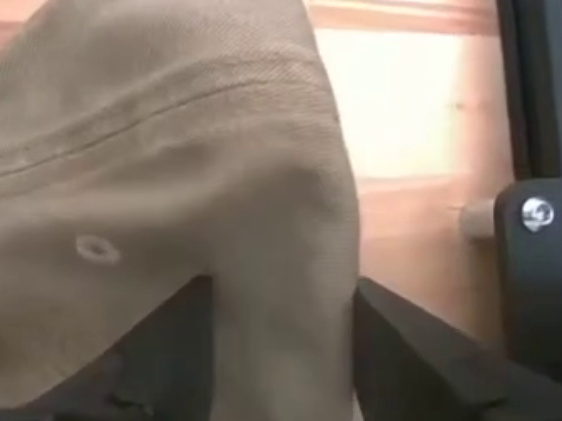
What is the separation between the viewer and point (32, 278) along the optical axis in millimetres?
112

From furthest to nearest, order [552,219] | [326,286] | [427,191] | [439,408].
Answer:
[427,191]
[552,219]
[326,286]
[439,408]

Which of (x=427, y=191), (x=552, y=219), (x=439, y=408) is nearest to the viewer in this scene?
(x=439, y=408)

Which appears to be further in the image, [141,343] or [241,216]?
[241,216]

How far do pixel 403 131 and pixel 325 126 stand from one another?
0.066 metres

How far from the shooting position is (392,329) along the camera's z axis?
0.083 m

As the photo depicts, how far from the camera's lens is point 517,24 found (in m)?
0.177

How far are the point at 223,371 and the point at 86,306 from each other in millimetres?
33

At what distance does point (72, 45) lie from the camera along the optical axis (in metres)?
0.116

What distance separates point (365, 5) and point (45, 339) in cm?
12.9

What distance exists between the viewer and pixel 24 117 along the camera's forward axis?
117 mm

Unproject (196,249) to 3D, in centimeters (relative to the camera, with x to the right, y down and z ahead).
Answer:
(-1.8, 0.8, 11.0)

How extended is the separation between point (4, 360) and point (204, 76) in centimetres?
7.6

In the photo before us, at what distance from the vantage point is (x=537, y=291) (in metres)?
0.143

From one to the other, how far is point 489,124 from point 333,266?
0.096 metres

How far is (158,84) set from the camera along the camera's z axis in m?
0.111

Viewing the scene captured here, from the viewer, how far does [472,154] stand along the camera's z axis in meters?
0.172

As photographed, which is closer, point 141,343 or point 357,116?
point 141,343

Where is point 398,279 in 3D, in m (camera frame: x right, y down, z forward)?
(0.034, 0.020, 0.161)

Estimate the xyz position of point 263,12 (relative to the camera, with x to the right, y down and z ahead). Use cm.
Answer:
(-0.4, -4.1, 11.1)

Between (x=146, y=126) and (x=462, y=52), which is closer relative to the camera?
(x=146, y=126)

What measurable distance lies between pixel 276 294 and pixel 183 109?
42 millimetres

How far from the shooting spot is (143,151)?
111mm
